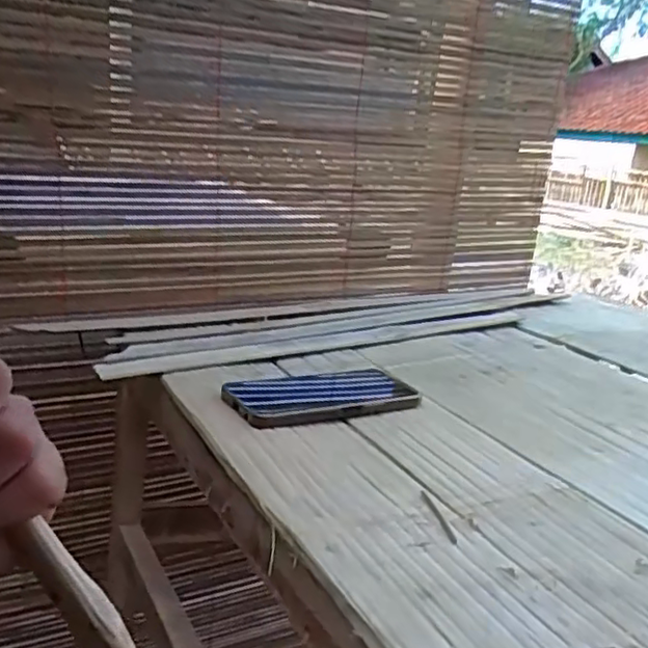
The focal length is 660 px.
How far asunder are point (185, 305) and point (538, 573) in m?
0.570

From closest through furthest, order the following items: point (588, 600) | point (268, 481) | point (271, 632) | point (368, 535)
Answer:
1. point (588, 600)
2. point (368, 535)
3. point (268, 481)
4. point (271, 632)

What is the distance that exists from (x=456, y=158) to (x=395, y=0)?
0.243 metres

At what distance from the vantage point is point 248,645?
1.053 metres

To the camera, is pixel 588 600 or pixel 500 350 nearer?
pixel 588 600

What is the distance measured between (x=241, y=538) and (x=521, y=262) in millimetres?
741

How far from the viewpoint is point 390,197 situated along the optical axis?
0.941 metres

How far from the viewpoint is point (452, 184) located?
97.0 cm

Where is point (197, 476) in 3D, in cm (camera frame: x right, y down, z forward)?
(-10.4, 12.5, 53.3)

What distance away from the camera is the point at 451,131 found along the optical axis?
3.035 feet

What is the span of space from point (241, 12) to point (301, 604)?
61.2cm

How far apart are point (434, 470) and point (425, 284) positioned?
1.761 ft

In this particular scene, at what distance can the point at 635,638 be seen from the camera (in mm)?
315

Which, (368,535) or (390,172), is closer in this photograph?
(368,535)

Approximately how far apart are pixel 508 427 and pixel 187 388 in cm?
28.2

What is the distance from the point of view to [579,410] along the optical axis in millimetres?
606

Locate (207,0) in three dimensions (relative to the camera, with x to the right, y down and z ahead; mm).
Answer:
(-123, -338, 742)

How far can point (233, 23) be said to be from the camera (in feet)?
2.457

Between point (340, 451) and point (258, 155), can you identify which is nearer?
point (340, 451)

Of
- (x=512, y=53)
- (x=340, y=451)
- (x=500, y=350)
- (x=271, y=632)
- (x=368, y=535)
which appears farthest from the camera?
(x=271, y=632)

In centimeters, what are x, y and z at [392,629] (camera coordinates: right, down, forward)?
(3.3, 14.6, 30.2)

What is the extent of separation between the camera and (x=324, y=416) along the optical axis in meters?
0.550

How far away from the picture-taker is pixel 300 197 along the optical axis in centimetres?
89.3
